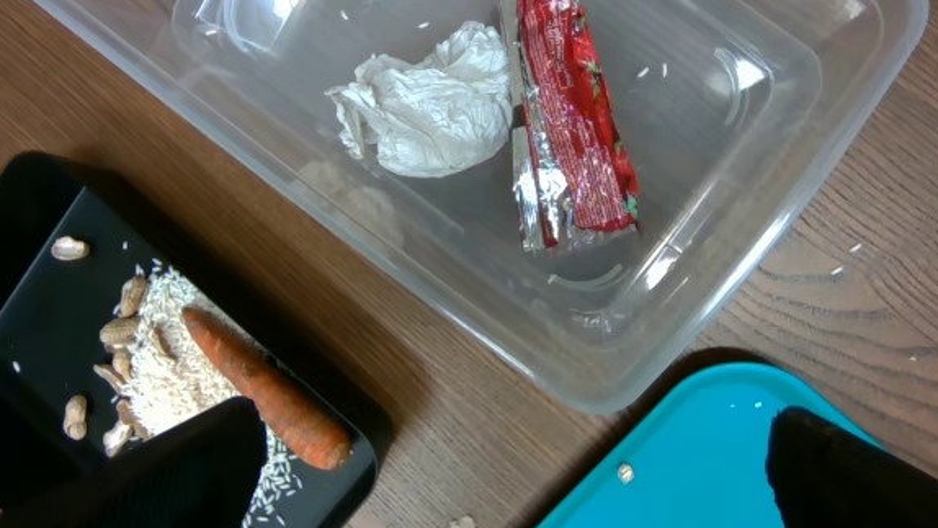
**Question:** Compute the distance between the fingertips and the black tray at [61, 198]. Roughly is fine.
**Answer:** 37 centimetres

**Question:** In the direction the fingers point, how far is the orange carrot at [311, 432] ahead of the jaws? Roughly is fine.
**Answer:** 14 centimetres

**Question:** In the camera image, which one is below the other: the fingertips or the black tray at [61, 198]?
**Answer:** the fingertips

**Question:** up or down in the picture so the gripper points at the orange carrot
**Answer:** down

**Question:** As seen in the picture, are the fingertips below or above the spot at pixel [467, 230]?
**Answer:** below

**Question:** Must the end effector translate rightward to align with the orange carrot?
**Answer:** no

